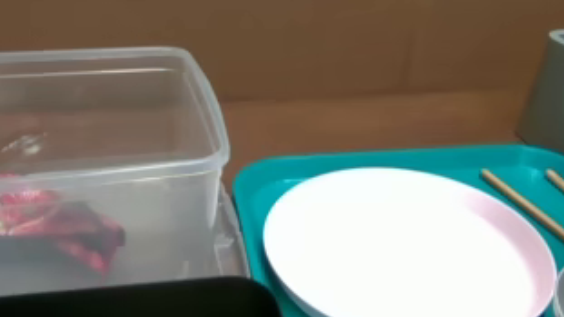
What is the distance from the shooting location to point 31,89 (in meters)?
0.433

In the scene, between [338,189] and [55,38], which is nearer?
[338,189]

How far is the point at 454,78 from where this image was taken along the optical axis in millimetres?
685

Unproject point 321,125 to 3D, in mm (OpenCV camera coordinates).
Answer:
(39, -32, 591)

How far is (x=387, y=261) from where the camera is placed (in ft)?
1.278

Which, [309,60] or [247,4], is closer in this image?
[247,4]

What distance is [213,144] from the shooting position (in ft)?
1.098

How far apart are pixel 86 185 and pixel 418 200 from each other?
25.6 cm

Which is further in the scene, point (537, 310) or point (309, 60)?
point (309, 60)

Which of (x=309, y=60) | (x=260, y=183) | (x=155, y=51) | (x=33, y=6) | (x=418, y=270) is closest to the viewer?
(x=418, y=270)

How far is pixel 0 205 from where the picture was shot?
278 millimetres

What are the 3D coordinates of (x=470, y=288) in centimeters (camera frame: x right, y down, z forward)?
(11.9, 8.3, 36.8)

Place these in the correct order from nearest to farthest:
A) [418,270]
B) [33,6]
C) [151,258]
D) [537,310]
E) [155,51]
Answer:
[151,258], [537,310], [418,270], [155,51], [33,6]

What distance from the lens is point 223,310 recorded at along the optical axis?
0.316 metres

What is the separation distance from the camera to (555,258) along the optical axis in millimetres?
412

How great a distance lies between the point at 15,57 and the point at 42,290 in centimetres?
19.6

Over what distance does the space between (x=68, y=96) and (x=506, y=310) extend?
1.107 ft

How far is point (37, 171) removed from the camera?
0.468 metres

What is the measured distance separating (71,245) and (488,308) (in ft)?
0.792

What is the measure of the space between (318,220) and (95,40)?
0.306m

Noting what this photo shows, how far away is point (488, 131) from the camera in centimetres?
59.9

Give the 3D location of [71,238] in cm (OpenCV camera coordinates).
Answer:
(-10.6, 4.0, 29.4)

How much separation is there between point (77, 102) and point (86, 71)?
0.086ft
